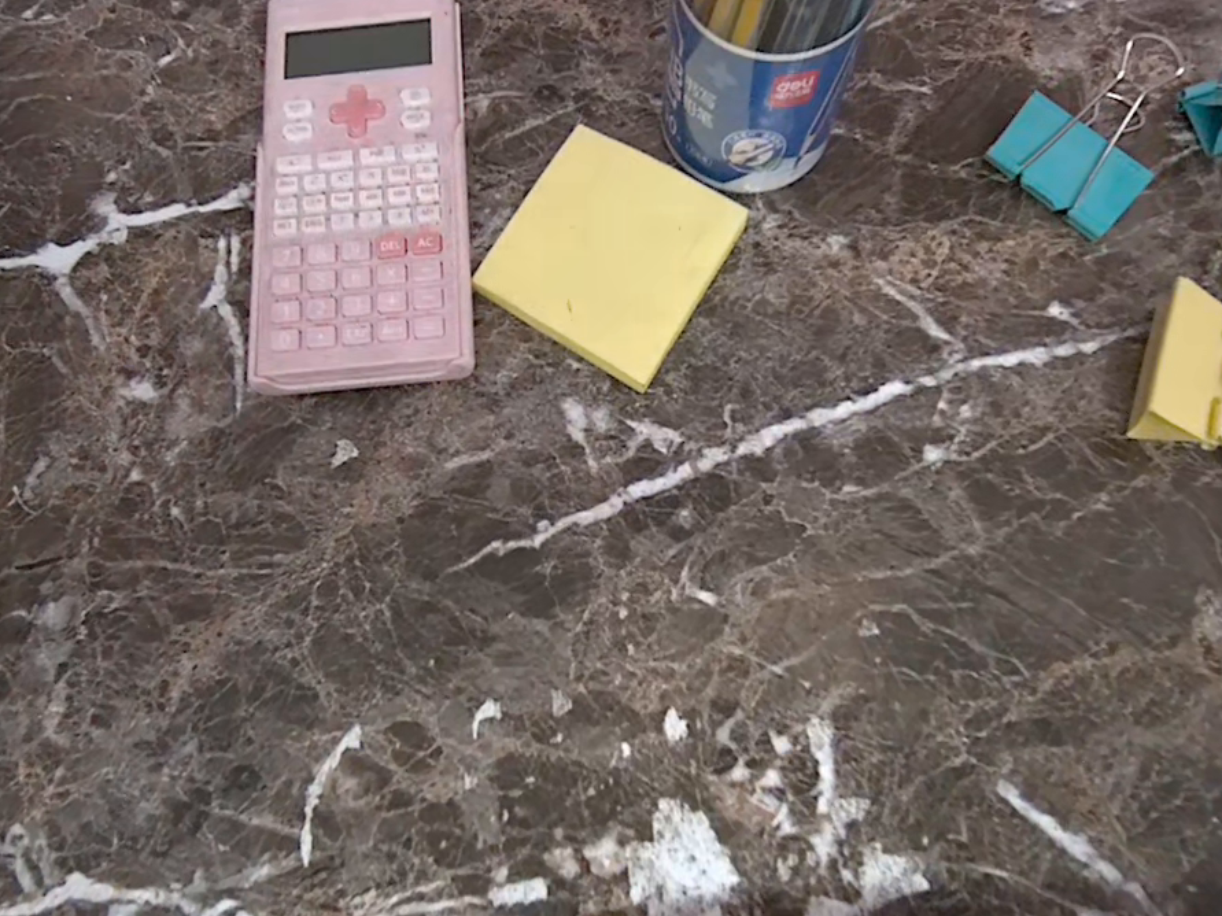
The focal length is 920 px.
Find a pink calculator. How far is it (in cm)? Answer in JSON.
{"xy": [358, 196], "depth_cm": 34.8}
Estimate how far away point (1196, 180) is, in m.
0.348
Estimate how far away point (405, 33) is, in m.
0.371
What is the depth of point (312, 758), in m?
0.301
